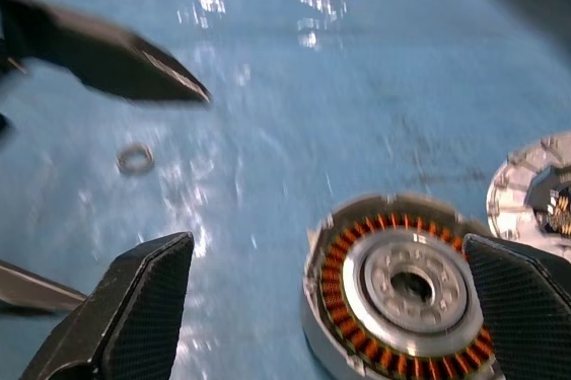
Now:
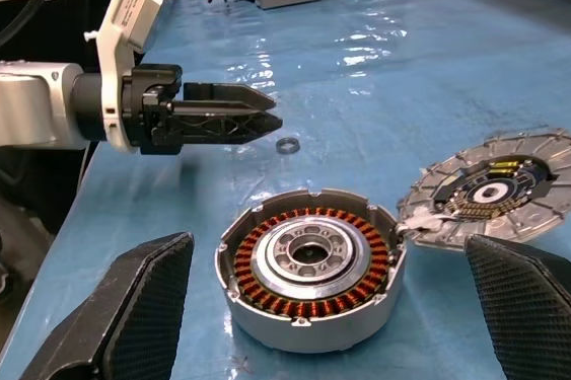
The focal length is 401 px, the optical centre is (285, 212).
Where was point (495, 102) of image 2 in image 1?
[429, 124]
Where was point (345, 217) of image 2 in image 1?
hidden
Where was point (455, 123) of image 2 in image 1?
[373, 152]
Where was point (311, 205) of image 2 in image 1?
hidden
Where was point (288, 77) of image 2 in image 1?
[178, 32]
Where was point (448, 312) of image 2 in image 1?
out of view
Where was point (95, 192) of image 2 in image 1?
out of view
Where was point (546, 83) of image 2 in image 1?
[494, 102]
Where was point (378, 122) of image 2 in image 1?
[275, 133]
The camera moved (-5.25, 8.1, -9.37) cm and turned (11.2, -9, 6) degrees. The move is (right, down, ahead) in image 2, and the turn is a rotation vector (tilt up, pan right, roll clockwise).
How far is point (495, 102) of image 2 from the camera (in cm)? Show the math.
In image 1: (429, 124)
Lens distortion: small
Corrected for the turn = (429, 124) rotated by (-11.2, 9, -6) degrees = (493, 182)
Parallax in y = 182 − 102 = 80 px
Pixels from centre = 182 − 212 = -30 px
Depth = (focal length × move down − pixels from centre × move ahead) ÷ parallax = (401 × 8.1 − (-30) × (-9.37)) ÷ 80 = (3248.1 − 281.1) ÷ 80 = 2967 ÷ 80 = 37.1 cm
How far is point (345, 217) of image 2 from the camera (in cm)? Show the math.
In image 1: hidden, so can't triangulate
Depth by eye ≈ 22.4 cm
